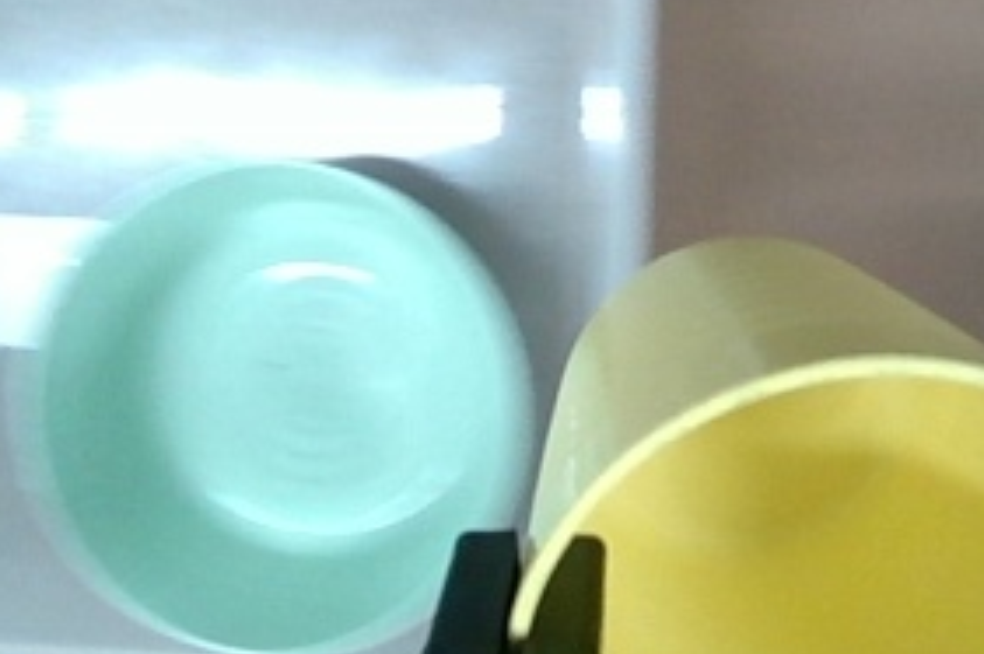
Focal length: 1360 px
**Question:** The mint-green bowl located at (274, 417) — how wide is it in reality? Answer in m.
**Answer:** Just about 0.125 meters.

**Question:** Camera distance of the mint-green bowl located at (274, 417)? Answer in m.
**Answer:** The mint-green bowl located at (274, 417) sits about 0.363 meters away.

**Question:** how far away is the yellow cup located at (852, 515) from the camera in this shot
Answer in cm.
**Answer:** The depth is 21.3 centimeters.

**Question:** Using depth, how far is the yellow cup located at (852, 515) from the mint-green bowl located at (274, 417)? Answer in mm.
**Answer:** About 197 millimeters apart.

